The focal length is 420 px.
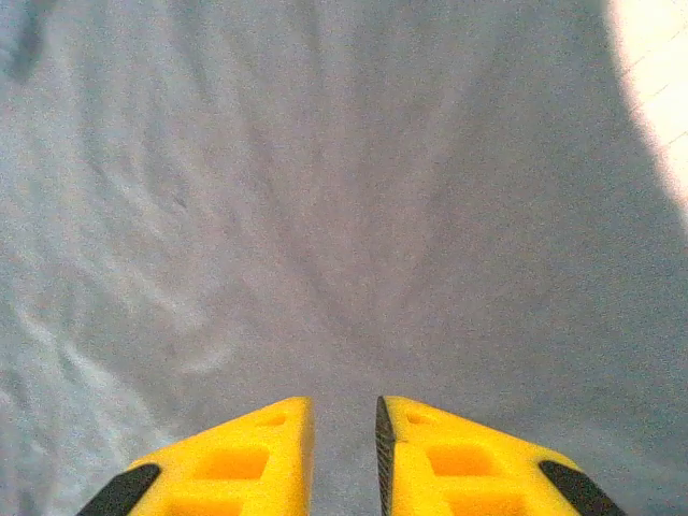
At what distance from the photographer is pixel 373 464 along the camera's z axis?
0.194 metres

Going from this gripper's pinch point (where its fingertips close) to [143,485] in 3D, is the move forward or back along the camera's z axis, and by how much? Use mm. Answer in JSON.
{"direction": "back", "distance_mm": 34}

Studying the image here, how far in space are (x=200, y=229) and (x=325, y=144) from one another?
0.287 ft

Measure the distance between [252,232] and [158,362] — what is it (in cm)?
11.2

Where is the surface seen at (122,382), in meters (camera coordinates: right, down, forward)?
(-0.144, 0.081, 0.278)

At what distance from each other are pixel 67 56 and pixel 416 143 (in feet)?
0.797

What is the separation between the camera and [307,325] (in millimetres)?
202

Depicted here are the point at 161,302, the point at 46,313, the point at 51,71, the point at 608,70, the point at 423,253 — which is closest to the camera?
the point at 608,70

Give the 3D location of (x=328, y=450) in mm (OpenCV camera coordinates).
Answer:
(-5, 93, 205)

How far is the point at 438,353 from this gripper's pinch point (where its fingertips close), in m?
0.089

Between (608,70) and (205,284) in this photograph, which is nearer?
(608,70)

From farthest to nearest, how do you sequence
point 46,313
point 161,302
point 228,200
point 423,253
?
point 46,313 > point 161,302 > point 228,200 > point 423,253

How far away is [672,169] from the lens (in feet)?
0.427

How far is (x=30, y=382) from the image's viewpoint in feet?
1.118

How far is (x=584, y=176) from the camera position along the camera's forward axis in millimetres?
142

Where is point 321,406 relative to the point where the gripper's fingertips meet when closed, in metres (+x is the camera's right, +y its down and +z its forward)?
(-0.010, 0.036, 0.111)

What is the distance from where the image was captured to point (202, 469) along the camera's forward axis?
6.8cm

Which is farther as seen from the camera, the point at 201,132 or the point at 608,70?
the point at 201,132

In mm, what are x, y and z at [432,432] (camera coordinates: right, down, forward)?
(16, 30, 73)

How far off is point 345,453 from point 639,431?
11.9 cm

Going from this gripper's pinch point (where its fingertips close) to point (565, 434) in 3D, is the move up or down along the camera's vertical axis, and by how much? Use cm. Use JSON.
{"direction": "down", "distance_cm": 2.9}

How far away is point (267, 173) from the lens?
20.3cm

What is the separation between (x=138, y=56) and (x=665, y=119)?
0.823 ft

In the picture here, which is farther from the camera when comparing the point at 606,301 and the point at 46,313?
the point at 46,313

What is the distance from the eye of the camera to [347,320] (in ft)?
0.628

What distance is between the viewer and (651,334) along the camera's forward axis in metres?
0.138

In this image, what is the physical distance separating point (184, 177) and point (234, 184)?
0.037 metres
